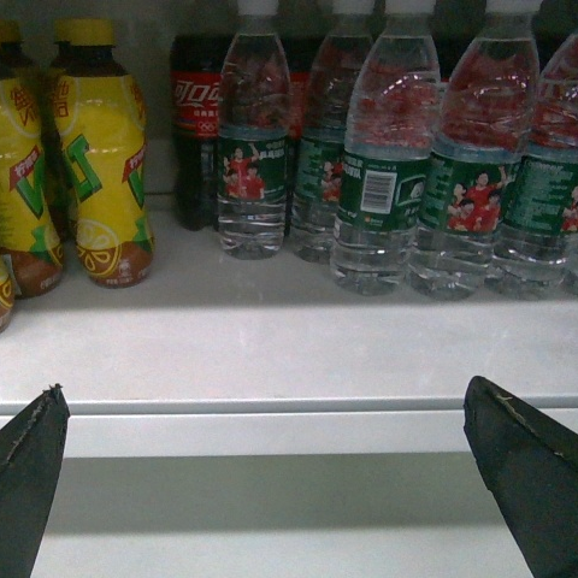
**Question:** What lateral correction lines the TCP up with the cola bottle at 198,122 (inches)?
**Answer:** 1.0 inches to the left.

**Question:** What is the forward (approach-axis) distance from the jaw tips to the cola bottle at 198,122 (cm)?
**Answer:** Around 40.7 centimeters forward.

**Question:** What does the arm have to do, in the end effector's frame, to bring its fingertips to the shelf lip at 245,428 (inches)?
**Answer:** The gripper should go 0.3 inches to the right, 5.9 inches down and 5.7 inches forward.

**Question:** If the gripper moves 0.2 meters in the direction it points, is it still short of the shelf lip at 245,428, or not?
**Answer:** no

